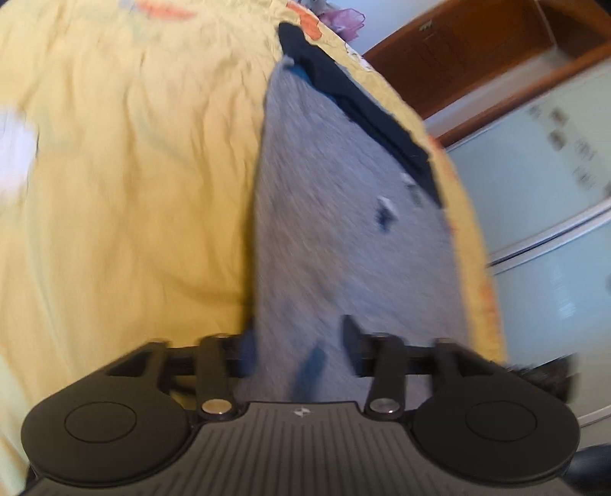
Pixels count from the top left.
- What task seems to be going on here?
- Folding a grey garment
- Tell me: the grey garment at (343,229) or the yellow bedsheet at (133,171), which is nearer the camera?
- Between the grey garment at (343,229) and the yellow bedsheet at (133,171), the lens is nearest to the yellow bedsheet.
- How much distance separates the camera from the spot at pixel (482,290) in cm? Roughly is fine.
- Seen from the camera, the spot at pixel (482,290) lies at a depth of 56 cm.
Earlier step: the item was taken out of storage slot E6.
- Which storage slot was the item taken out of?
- The item was taken out of storage slot E6.
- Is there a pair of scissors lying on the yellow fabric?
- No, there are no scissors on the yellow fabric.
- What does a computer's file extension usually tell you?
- It usually tells you what type of file it is.
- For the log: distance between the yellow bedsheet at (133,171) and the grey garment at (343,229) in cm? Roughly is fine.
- The vector from the yellow bedsheet at (133,171) to the grey garment at (343,229) has a length of 17 cm.
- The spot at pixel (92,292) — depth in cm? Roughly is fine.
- The depth at the spot at pixel (92,292) is 10 cm.
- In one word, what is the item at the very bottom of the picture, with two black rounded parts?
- Gripper
